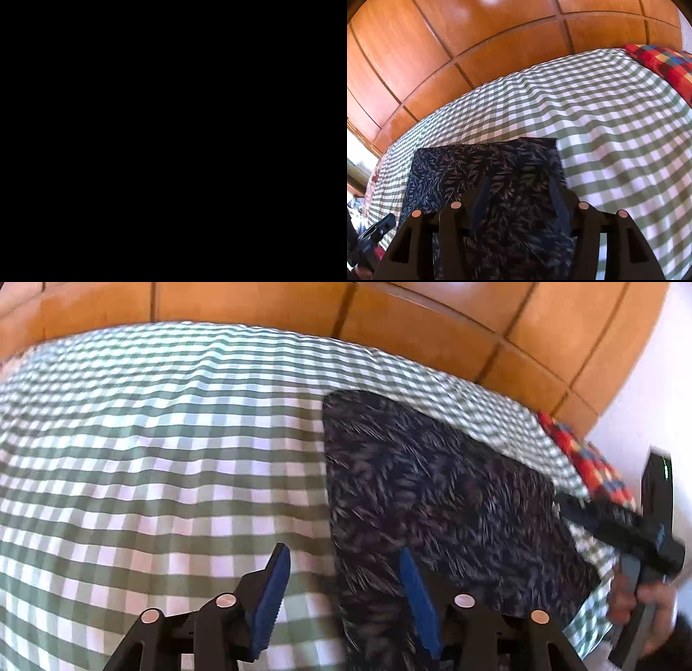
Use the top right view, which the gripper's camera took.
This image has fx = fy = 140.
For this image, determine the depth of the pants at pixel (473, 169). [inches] About 6.6 inches.
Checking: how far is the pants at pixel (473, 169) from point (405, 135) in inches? About 25.2 inches.
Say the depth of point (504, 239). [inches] About 4.3 inches.
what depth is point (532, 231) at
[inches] About 4.2 inches.
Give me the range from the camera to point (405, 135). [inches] About 21.2 inches.
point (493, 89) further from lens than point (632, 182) Yes.
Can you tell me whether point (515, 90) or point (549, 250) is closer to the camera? Point (549, 250).
